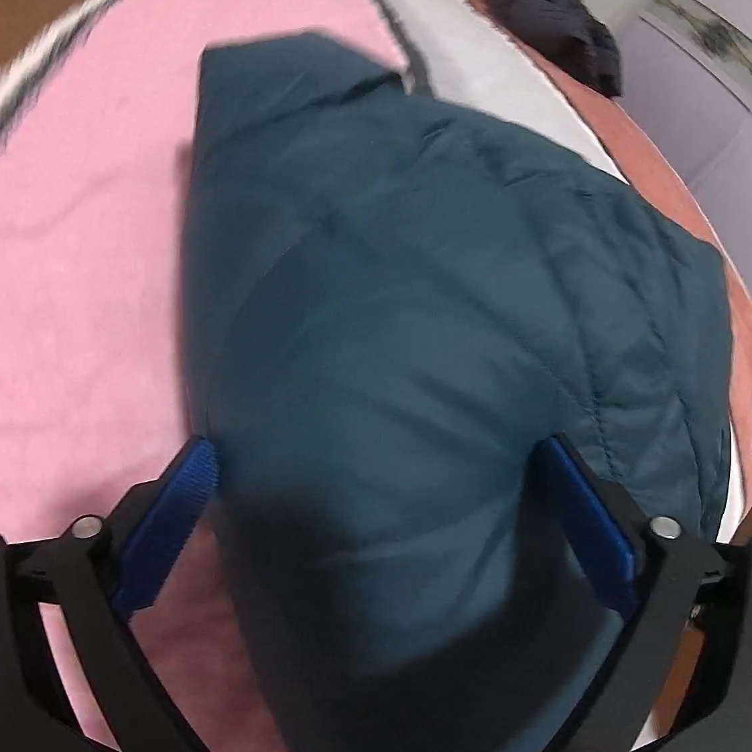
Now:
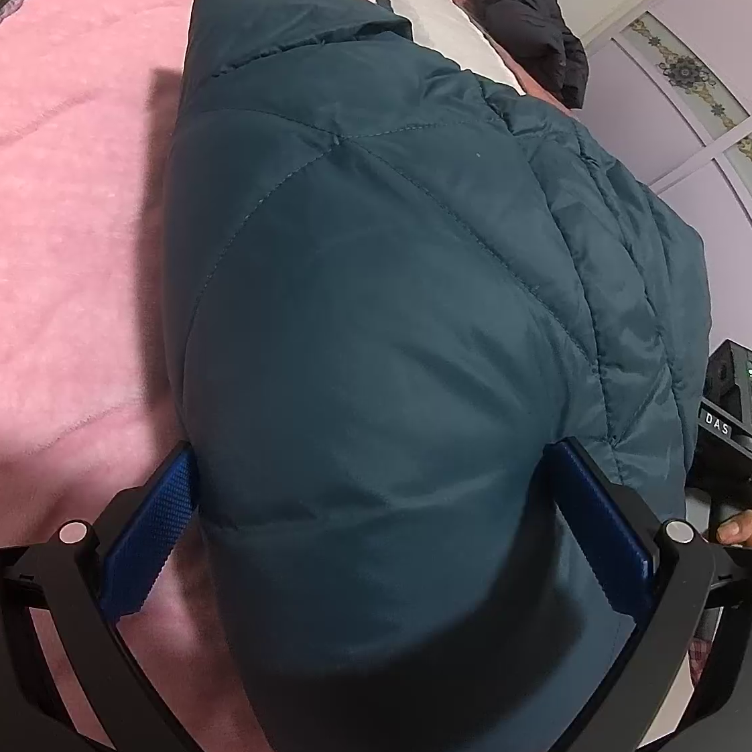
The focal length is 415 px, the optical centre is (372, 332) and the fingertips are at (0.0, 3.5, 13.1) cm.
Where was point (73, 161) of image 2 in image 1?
[104, 242]
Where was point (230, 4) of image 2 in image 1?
[231, 71]
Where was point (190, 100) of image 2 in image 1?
[196, 178]
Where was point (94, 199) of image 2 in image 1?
[126, 275]
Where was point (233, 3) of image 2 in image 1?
[234, 70]
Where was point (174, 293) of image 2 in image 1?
[192, 353]
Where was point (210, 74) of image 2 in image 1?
[216, 146]
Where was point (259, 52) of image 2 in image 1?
[260, 121]
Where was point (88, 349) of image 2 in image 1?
[129, 408]
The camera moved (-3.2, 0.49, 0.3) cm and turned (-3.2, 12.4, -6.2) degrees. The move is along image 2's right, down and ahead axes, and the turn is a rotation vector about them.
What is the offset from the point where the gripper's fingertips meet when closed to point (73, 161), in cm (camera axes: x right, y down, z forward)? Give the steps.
Match in image 1: (104, 242)
Lens distortion: too large to triangulate
Depth by eye ≈ 13.6 cm
Right of the camera ≈ -13.2 cm
Down from the camera ≈ -7.5 cm
From the fingertips = (right, down, depth) - fingertips = (-13.2, -7.5, 13.6) - (0.0, 3.5, 13.1) = (-13.2, -11.0, 0.5) cm
Between the fingers? no
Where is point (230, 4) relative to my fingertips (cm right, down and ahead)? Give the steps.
Match in image 1: (231, 71)
Lens distortion: too large to triangulate
Depth by eye ≈ 12.8 cm
Right of the camera ≈ -6.1 cm
Down from the camera ≈ -14.0 cm
From the fingertips = (right, down, depth) - fingertips = (-6.1, -14.0, 12.8) - (0.0, 3.5, 13.1) = (-6.1, -17.5, -0.3) cm
Between the fingers? no
